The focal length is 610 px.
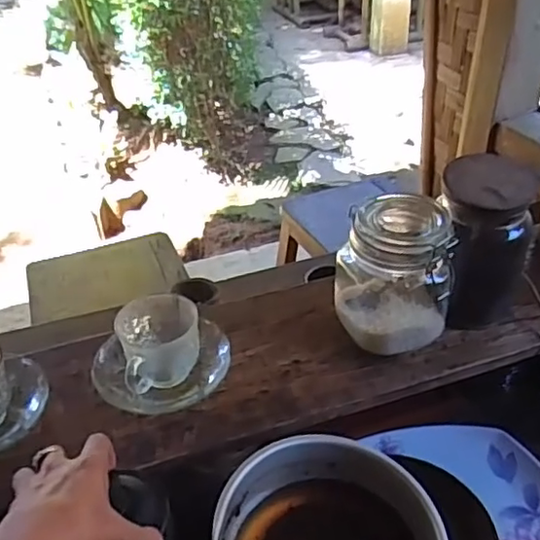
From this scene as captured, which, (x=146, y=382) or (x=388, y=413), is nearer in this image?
(x=146, y=382)

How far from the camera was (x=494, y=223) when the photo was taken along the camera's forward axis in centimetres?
65.1

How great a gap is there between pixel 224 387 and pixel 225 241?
7.540 ft

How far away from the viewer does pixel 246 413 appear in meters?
0.601

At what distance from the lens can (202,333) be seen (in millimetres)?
662

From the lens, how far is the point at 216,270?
104.34 inches

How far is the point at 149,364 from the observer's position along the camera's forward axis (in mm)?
612

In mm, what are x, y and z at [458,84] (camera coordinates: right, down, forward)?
(434, -427, 1387)

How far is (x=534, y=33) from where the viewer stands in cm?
117.2

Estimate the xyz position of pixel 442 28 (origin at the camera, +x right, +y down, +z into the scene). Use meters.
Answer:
(0.402, -0.563, 1.407)

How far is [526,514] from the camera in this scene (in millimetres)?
660

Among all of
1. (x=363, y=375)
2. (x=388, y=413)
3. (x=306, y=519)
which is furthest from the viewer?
(x=388, y=413)

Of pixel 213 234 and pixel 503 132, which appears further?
pixel 213 234

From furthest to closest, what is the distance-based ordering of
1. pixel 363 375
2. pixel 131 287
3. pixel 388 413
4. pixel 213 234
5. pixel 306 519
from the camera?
pixel 213 234 → pixel 131 287 → pixel 388 413 → pixel 363 375 → pixel 306 519

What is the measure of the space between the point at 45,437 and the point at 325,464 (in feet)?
0.894

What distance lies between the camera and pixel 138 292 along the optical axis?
46.31 inches

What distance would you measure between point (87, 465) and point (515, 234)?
0.477 meters

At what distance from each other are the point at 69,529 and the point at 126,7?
8.781 ft

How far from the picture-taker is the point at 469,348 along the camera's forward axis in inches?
26.23

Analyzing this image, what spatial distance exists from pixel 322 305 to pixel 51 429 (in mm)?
326

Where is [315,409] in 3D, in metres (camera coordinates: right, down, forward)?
(0.046, 0.140, 0.607)

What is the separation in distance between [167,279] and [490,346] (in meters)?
0.716

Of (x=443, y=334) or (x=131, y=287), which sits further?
(x=131, y=287)
